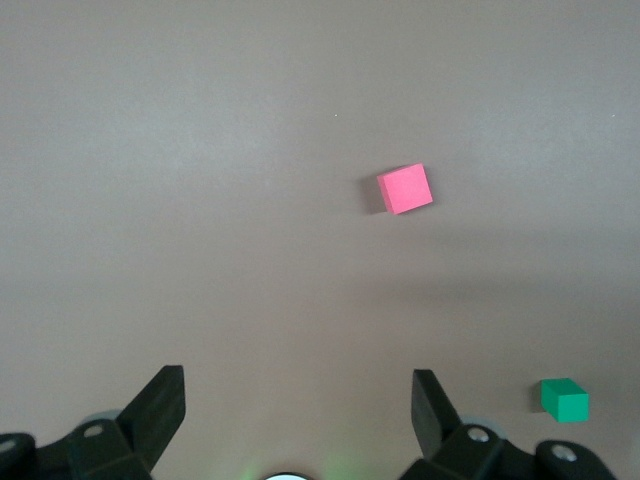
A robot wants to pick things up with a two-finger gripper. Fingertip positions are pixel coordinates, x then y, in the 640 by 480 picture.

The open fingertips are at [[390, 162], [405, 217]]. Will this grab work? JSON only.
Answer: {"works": true}

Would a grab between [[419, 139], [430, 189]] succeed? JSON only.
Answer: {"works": false, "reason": "finger_hits_object"}

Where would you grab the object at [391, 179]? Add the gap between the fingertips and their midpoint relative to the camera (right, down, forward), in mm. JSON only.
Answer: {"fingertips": [[396, 163], [407, 213]], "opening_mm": 77, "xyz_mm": [121, -85, 592]}

